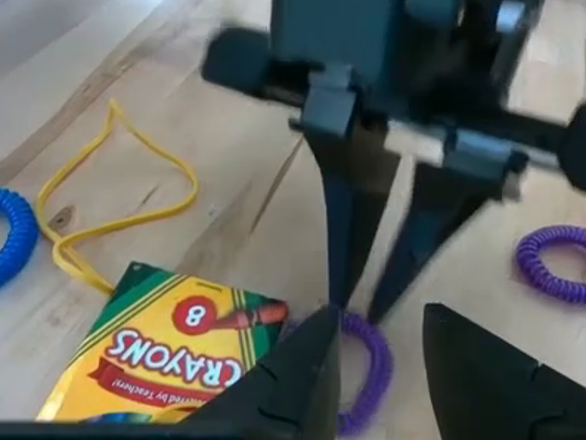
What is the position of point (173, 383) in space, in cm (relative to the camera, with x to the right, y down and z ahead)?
(-4.3, 6.0, 17.8)

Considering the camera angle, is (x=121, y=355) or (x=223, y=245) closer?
(x=121, y=355)

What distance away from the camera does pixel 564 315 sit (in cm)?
22.3

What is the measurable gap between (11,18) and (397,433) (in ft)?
1.14

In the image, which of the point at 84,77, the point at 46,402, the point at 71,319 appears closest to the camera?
the point at 46,402

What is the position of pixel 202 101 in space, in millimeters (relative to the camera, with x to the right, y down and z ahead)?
(-54, -72, 301)

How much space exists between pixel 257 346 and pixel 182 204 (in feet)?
0.29

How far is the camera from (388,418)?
186 millimetres

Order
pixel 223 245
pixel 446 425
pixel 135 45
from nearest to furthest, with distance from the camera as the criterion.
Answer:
pixel 446 425 → pixel 223 245 → pixel 135 45

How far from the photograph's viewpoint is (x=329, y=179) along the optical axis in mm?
190

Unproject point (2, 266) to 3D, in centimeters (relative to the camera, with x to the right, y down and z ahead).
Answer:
(-12.0, 2.0, 21.0)

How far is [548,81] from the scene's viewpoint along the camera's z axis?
35.7 cm

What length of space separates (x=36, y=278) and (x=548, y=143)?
0.21m

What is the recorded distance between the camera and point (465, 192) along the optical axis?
0.513 feet

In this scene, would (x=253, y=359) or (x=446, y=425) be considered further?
(x=253, y=359)

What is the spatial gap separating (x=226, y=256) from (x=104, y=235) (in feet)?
0.19

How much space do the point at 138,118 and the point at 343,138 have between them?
0.16 metres

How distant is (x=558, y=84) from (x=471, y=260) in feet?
0.68

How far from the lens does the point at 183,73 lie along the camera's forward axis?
0.32 meters

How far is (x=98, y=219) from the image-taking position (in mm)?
237

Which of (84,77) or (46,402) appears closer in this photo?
(46,402)

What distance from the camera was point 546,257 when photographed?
9.66 inches

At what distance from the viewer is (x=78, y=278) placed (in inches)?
8.48
